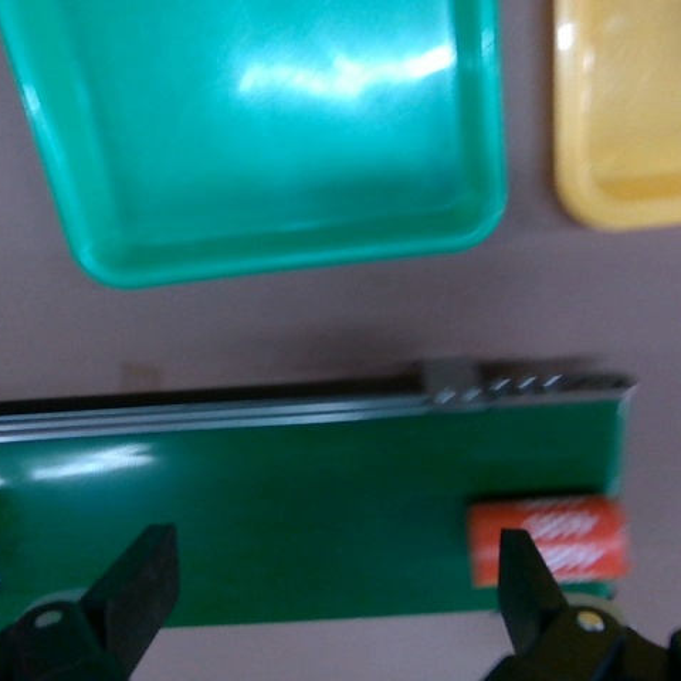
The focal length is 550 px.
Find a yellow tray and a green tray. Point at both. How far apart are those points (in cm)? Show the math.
Yellow tray: at (674, 134), depth: about 31.4 cm
Green tray: at (239, 135), depth: about 31.6 cm
Gap in the image plane: about 25.1 cm
Depth gap = 31.6 - 31.4 = 0.2 cm
Straight-line distance = sqrt(gap in the image plane^2 + depth gap^2) = sqrt(25.1^2 + 0.2^2) = 25.1 cm
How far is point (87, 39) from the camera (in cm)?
29.9
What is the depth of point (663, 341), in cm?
35.8
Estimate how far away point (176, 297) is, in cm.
35.2
